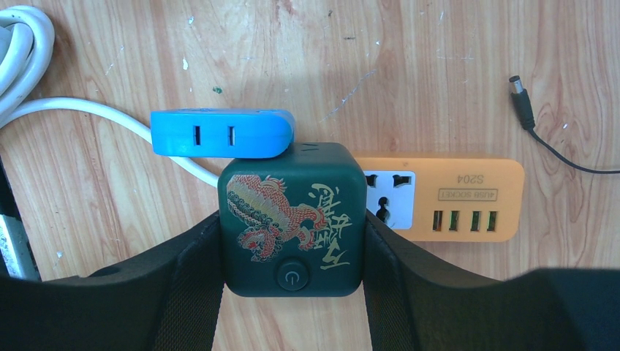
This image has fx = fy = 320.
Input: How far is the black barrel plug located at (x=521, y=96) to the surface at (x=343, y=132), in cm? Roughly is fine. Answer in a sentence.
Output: It's about 11 centimetres.
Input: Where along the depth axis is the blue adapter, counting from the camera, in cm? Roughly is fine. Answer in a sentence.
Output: I'd estimate 12 centimetres.
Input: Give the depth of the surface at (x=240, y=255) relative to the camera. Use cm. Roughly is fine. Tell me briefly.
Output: Roughly 12 centimetres from the viewpoint.
